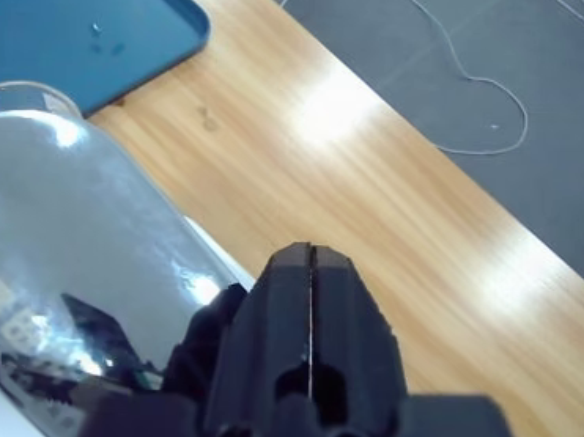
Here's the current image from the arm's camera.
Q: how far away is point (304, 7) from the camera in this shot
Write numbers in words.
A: Sixty-eight inches.
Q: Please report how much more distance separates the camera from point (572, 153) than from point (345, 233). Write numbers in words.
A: Fifty inches.
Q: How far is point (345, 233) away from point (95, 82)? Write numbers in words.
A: Ten inches.
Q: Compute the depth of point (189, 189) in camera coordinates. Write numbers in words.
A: Sixteen inches.
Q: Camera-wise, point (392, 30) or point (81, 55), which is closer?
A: Point (81, 55).
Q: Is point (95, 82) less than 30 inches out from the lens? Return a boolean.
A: True
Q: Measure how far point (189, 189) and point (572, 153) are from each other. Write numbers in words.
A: Sixty-six inches.
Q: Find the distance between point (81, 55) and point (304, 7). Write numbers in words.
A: Fifty-six inches.
